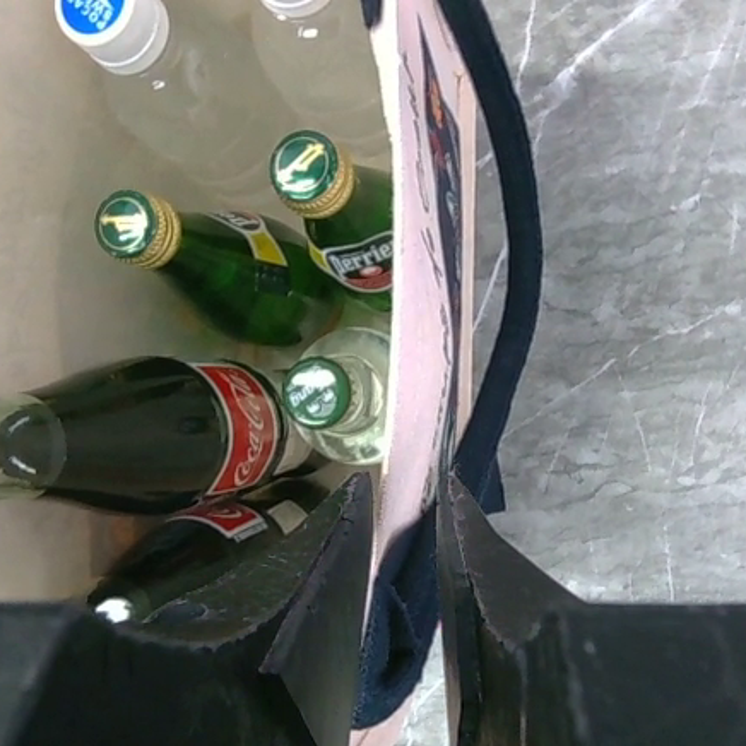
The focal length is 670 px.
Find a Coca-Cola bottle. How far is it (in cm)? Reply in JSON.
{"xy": [151, 435], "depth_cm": 22.8}
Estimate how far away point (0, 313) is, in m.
0.245
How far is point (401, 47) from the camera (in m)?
0.155
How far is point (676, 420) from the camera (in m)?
0.390
